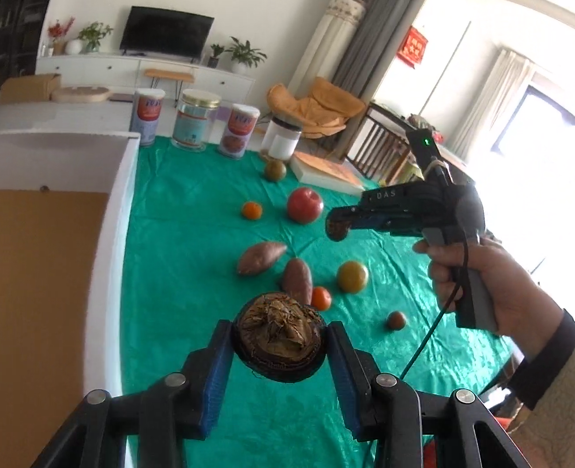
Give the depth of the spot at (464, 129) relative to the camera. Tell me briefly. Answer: Relative to the camera, the spot at (464, 129) sits at a depth of 114.5 inches.
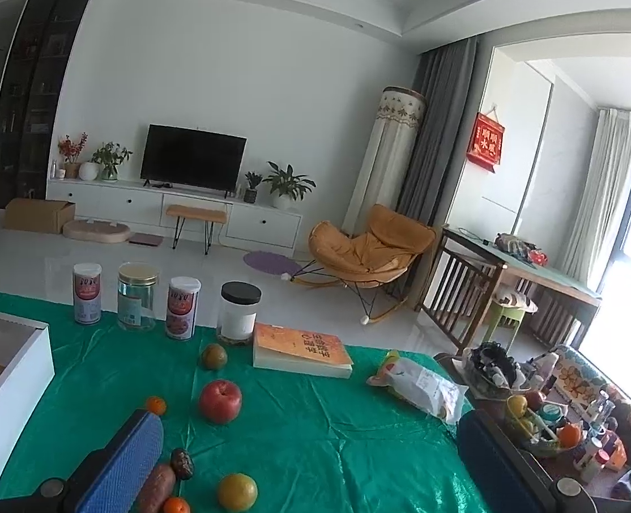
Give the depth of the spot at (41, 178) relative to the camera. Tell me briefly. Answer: Relative to the camera, the spot at (41, 178) sits at a depth of 97.8 inches.
